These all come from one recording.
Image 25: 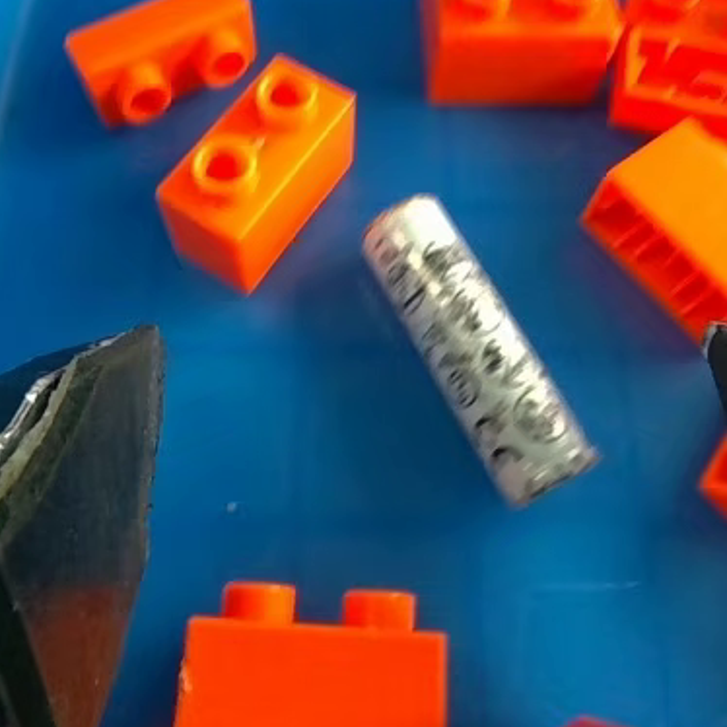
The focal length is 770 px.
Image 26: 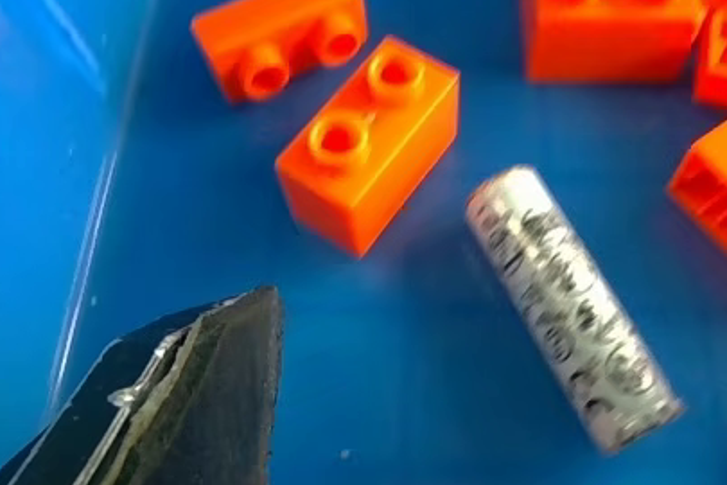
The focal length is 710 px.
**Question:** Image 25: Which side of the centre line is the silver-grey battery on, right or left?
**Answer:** right

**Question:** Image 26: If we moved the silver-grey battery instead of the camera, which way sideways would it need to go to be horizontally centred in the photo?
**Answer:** left

